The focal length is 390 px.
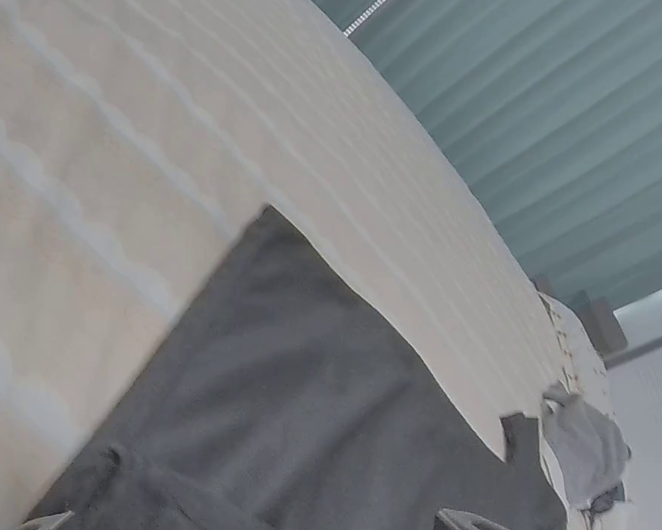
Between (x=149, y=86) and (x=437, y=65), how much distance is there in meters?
1.461

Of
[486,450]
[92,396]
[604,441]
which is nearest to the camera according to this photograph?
[92,396]

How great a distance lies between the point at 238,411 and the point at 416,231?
421mm

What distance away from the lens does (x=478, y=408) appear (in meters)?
0.419

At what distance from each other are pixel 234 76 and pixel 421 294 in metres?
0.301

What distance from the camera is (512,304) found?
0.906 m

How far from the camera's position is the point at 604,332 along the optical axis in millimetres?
1589

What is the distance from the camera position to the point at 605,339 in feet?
5.117

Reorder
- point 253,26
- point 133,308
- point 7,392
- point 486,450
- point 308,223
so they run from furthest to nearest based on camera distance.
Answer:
point 253,26, point 486,450, point 308,223, point 133,308, point 7,392

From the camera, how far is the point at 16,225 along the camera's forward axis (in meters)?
0.132

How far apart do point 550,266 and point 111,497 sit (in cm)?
202.9

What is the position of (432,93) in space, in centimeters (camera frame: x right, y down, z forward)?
(41.1, -67.4, 150.3)

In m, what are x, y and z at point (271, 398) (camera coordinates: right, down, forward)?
(-0.029, 0.067, 0.186)

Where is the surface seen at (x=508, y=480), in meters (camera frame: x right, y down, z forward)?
(0.207, 0.228, 0.380)

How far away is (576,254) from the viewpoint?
1725mm

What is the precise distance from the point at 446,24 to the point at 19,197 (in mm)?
1615

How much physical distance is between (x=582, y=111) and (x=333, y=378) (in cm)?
169.2

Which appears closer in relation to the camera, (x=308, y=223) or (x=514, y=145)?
(x=308, y=223)

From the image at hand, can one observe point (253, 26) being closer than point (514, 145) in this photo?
Yes

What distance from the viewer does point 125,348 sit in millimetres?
145

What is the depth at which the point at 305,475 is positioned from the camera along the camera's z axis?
0.576ft

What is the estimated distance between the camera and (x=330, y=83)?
636 millimetres
